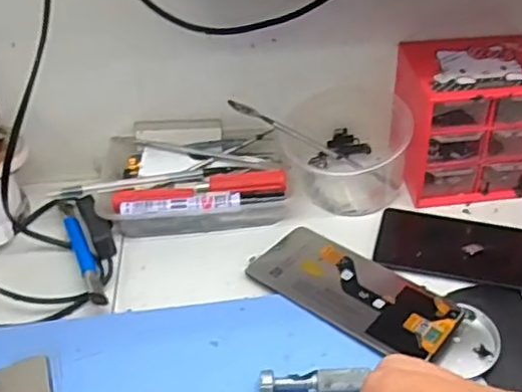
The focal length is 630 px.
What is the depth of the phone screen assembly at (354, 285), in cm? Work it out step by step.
Edge pixels: (266, 251), (445, 344)
Real span across the line of sight ≈ 15.8 cm
Span in the image = sqrt((445 - 266)^2 + (344 - 251)^2) = 202 px
Distance from the camera = focal length * real span / span in the image = 630 * 15.8 / 202 = 49.3 cm
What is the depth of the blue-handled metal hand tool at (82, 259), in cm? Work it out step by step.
Edge pixels: (65, 202), (102, 305)
Real span across the line of sight ≈ 8.8 cm
Span in the image = sqrt((102 - 65)^2 + (305 - 202)^2) = 109 px
Distance from the camera = focal length * real span / span in the image = 630 * 8.8 / 109 = 50.9 cm
